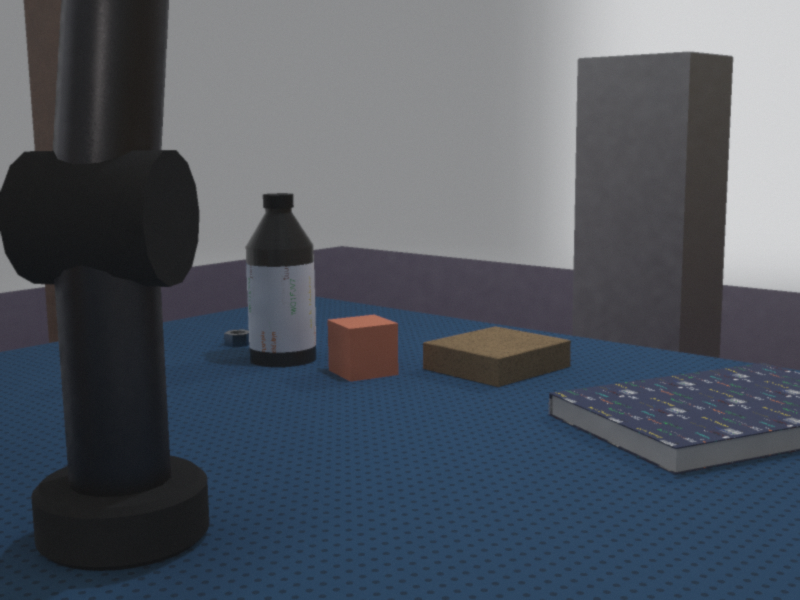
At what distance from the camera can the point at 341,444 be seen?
2.396 feet

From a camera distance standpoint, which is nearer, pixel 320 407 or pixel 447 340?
pixel 320 407

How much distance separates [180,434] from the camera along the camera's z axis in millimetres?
759

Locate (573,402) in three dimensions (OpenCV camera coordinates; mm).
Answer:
(134, 79, 766)

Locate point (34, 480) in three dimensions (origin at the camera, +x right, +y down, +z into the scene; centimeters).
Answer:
(-24.5, 12.1, 66.3)

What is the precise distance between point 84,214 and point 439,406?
400mm

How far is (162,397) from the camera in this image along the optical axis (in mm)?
551

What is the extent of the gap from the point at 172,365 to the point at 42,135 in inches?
64.25

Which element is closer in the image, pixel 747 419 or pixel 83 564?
pixel 83 564

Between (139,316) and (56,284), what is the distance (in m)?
0.047

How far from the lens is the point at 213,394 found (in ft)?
2.858

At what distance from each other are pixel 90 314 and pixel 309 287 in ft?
1.504

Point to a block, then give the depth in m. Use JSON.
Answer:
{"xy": [363, 347], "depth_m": 0.910}

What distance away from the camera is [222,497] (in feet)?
2.062

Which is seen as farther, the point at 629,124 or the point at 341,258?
the point at 341,258

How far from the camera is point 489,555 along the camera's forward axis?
540 millimetres

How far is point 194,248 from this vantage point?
56.0 centimetres

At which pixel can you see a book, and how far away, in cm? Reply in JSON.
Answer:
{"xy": [691, 416], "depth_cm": 72.6}

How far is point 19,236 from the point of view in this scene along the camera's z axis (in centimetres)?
51.0
